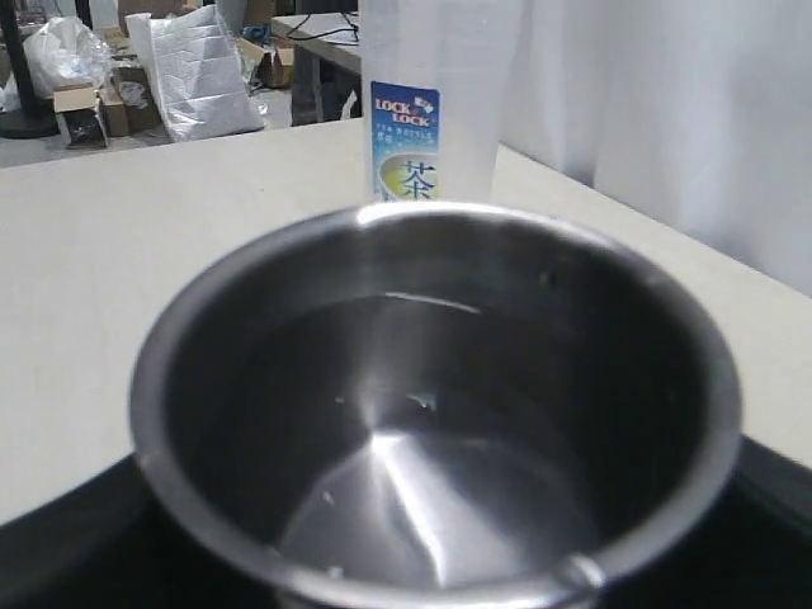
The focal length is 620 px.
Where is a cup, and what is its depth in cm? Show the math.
Location: (437, 103)
Opposite edges: (364, 100), (501, 100)
Apparent span = 501 - 364 = 137 px
True span ~ 7.1 cm
Depth = focal length * true span / apparent span = 620 * 7.1 / 137 = 32.1 cm
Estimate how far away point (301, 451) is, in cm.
12.8
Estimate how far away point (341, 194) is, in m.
0.505
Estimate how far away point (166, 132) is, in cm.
287.5
